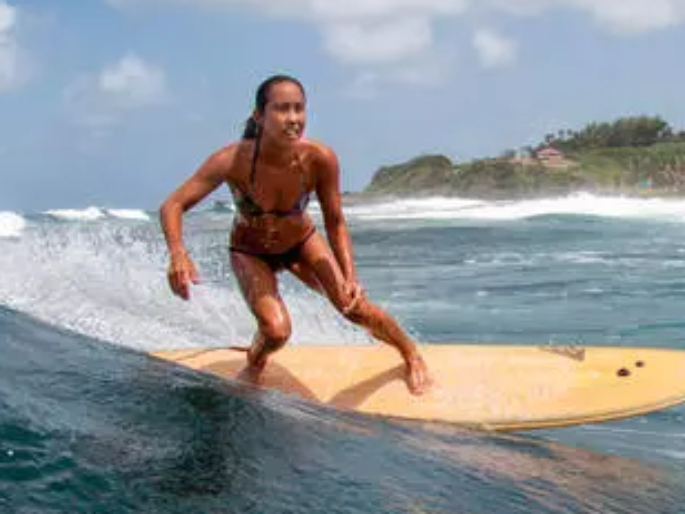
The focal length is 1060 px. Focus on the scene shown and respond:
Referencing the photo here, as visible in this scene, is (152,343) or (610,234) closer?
(152,343)

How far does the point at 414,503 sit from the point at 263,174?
270 cm

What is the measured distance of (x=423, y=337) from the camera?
1262cm

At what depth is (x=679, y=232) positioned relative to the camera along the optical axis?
37.2 metres

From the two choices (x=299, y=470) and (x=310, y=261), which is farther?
(x=310, y=261)

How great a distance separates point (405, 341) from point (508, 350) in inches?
50.3

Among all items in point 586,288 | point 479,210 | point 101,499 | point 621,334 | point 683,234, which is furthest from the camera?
point 479,210

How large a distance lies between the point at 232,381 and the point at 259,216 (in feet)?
3.30

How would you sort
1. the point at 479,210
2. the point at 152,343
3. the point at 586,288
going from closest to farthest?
the point at 152,343 → the point at 586,288 → the point at 479,210

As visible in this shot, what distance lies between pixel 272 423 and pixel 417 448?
2.33ft

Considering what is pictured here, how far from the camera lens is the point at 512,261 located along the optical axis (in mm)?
25537

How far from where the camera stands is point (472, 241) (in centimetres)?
3548

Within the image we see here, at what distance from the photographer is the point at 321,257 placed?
630 centimetres

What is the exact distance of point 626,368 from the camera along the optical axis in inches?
279

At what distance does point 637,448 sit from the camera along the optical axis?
6554 millimetres

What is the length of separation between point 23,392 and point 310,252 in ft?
7.85

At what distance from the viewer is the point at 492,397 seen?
21.2 feet

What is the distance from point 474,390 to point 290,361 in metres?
1.24

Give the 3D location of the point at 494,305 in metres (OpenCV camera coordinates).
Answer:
(2.29, 0.74, 15.82)

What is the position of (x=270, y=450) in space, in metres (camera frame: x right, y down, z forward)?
(-0.27, 0.74, 4.11)

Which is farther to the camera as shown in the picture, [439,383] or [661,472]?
[439,383]

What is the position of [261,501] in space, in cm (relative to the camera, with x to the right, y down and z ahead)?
(-26, 78, 347)

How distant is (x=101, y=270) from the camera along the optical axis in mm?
11095
